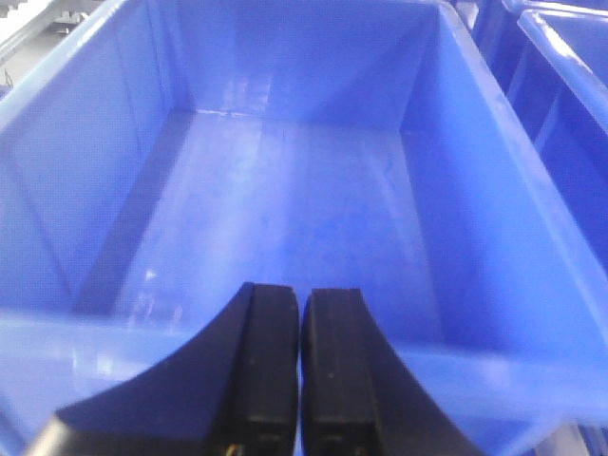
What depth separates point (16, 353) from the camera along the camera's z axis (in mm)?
183

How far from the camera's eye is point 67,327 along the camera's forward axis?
0.190 m

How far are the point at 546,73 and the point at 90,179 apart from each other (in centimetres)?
45.0

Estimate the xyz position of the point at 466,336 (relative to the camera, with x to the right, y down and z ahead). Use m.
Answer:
(0.131, 0.098, 0.354)

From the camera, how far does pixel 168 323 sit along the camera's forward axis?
15.06 inches

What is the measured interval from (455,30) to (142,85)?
0.330 meters

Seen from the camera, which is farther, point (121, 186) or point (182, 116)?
point (182, 116)

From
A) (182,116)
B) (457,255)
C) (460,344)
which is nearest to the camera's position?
(460,344)

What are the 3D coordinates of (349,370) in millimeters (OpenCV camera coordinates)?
(10, 29, 83)

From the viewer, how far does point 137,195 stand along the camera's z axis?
49.1cm

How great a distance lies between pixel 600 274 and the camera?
237 millimetres

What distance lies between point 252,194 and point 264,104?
0.159 m

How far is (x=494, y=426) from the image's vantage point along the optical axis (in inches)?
8.86

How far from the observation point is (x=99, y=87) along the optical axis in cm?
40.2

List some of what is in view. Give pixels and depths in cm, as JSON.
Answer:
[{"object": "blue bin", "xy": [284, 209], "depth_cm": 49.8}]

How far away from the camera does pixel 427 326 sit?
0.404 meters

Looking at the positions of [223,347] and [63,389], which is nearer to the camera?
[223,347]

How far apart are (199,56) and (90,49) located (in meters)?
0.208
